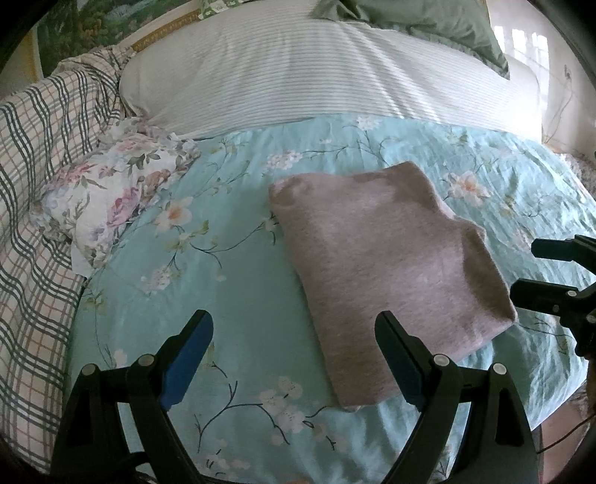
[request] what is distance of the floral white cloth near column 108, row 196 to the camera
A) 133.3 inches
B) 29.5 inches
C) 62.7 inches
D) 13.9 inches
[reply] D) 13.9 inches
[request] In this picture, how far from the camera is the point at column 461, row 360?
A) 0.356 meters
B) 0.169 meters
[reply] B) 0.169 meters
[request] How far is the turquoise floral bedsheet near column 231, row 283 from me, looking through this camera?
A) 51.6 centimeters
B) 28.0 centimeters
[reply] B) 28.0 centimeters
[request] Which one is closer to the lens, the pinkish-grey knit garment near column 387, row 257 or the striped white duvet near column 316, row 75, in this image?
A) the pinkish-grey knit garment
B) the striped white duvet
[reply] A) the pinkish-grey knit garment
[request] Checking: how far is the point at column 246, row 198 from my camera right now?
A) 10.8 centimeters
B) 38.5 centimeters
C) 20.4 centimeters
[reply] B) 38.5 centimeters
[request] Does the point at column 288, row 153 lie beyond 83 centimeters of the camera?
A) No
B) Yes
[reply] A) No
